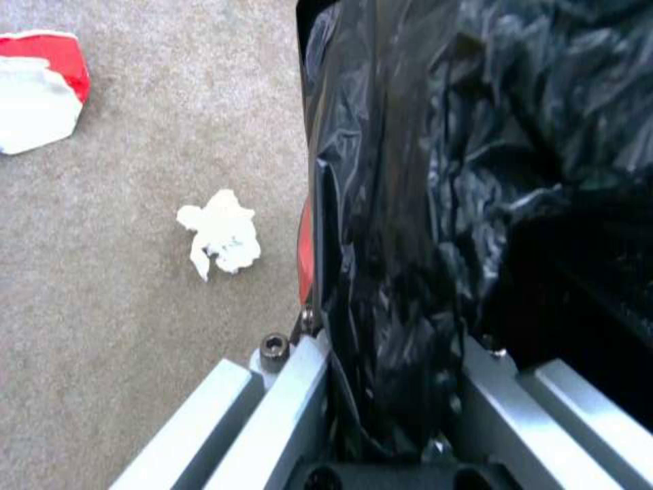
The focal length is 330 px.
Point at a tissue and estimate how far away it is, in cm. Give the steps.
Location: (220, 231)
Edge pixels: (191, 244), (253, 222)
Size in the image = √((253 − 191)² + (244 − 222)²) = 66 px
Actual size ≈ 7.1 cm
Distance = focal length × actual size ÷ size in the image = 330 × 7.1 ÷ 66 = 35.5 cm
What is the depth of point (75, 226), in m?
0.342
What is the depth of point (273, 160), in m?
0.481
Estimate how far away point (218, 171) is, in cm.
43.5
